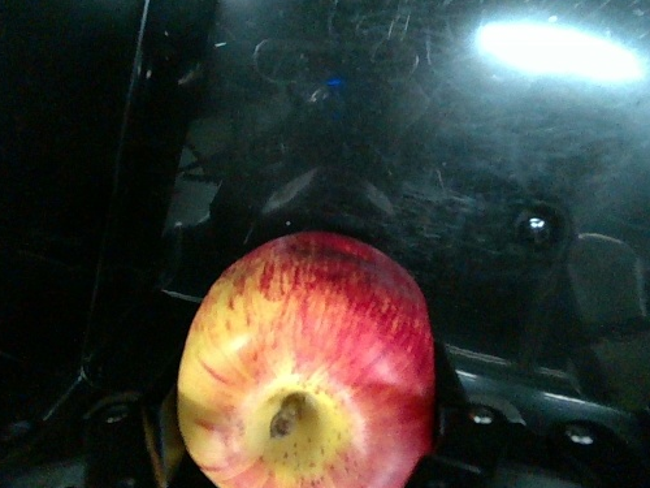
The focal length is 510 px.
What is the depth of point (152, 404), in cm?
12.1
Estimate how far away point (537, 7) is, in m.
0.162
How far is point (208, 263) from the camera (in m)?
0.184
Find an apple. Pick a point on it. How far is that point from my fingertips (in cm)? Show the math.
Where the fingertips would meet: at (313, 382), depth ≈ 16.4 cm
Apple: at (307, 387), depth ≈ 11.6 cm
Ahead = object depth - fingertip depth = 11.6 - 16.4 = -4.8 cm
Right of the fingertips ≈ 0.2 cm
Down from the fingertips ≈ -1.7 cm
Distance = sqrt(ahead^2 + right^2 + down^2) = sqrt((-4.8)^2 + 0.2^2 + (-1.7)^2) = 5.1 cm
